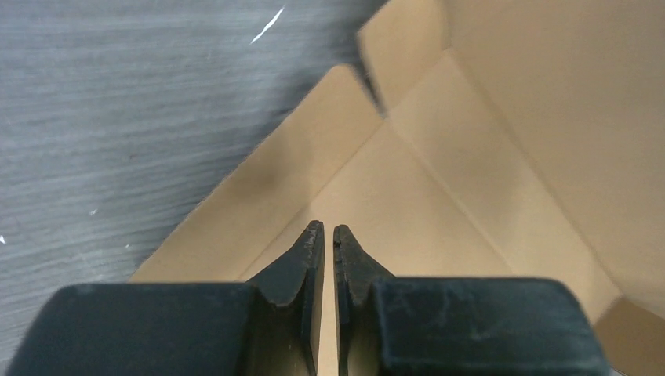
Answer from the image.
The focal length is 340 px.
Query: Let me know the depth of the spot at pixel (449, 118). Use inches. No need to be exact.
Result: 9
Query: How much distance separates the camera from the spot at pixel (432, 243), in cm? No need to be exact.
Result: 22
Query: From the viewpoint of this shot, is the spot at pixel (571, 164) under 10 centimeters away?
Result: no
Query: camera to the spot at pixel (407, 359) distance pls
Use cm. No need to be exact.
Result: 3
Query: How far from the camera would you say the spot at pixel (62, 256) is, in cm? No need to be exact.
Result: 16
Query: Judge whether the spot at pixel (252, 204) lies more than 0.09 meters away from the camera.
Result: yes
